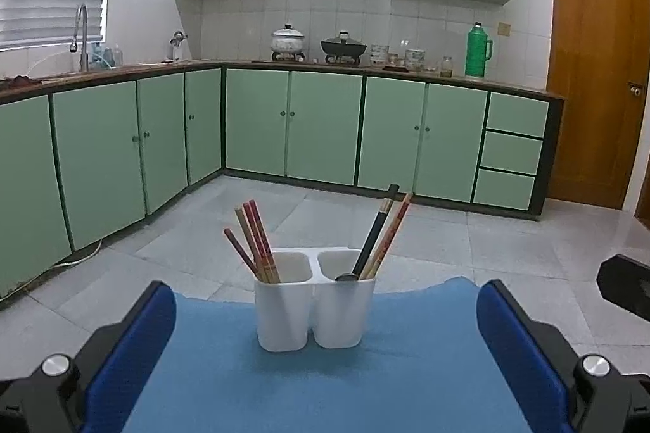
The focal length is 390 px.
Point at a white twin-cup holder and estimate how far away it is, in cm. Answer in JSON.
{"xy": [308, 299], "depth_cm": 44.8}
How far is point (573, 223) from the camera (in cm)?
215.3
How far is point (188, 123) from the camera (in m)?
2.139
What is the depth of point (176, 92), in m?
1.962
